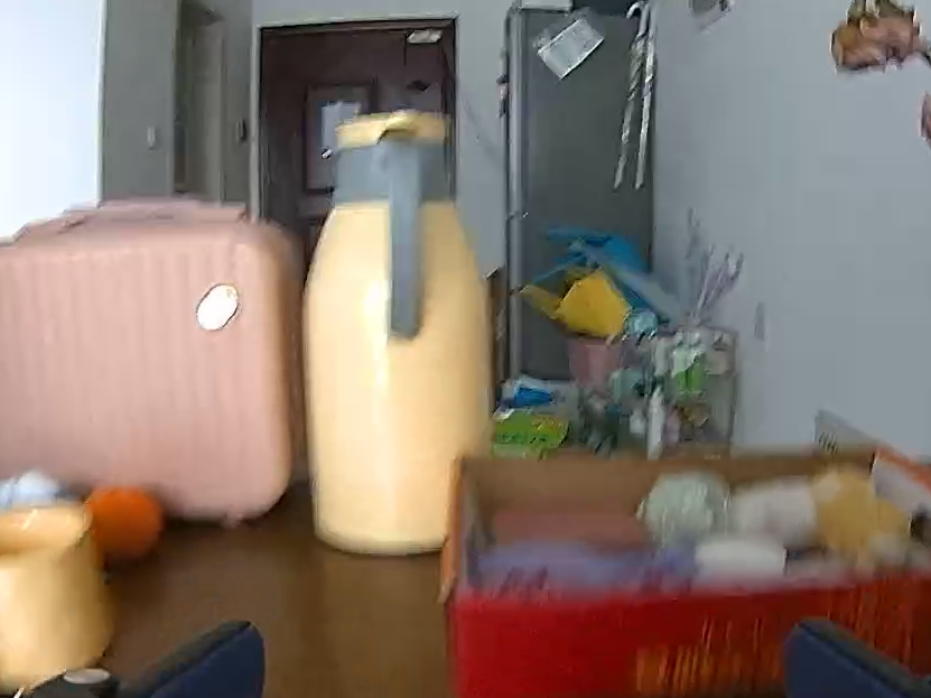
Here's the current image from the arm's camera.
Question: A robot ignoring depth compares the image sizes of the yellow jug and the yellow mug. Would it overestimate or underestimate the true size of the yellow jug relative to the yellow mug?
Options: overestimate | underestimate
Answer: underestimate

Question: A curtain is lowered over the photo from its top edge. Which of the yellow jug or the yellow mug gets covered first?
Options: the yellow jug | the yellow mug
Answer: the yellow jug

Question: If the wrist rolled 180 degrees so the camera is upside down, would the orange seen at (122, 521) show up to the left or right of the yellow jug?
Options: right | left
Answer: right

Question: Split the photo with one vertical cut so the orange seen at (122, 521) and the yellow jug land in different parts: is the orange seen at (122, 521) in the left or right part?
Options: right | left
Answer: left

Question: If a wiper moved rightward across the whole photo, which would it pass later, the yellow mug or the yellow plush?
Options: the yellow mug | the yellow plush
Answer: the yellow plush

